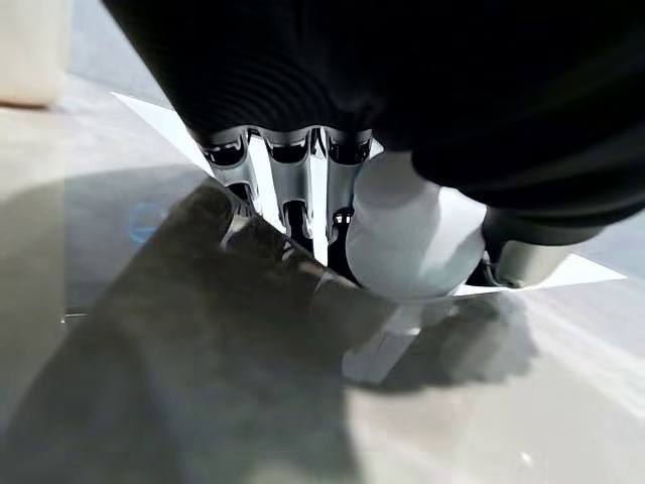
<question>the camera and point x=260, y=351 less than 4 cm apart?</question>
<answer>no</answer>
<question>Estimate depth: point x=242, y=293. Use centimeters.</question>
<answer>~9.9 cm</answer>
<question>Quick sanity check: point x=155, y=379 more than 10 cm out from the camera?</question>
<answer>no</answer>
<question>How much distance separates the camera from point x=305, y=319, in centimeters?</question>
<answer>~10.0 cm</answer>
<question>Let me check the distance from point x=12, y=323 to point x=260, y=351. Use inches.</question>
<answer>~2.1 in</answer>
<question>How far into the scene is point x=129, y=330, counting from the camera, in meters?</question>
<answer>~0.075 m</answer>
